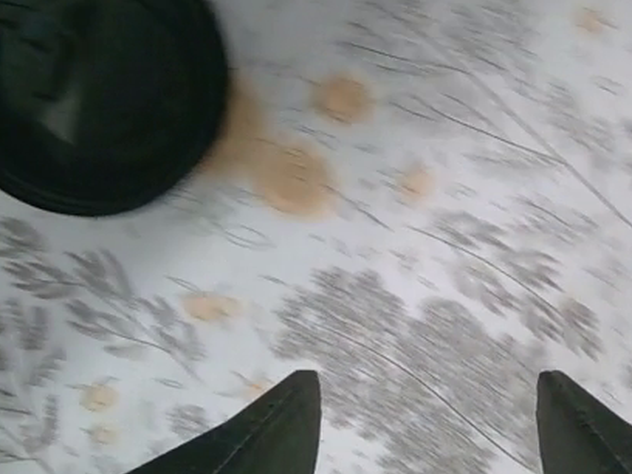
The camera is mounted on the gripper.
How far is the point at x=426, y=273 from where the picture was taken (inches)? 11.6 inches.
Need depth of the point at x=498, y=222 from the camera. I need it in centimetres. 28.8 centimetres.
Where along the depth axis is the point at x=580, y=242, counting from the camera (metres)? 0.290 metres.
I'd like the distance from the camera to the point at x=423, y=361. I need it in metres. 0.304 metres.
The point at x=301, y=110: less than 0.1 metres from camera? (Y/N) N.
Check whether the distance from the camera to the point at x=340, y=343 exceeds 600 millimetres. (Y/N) N.
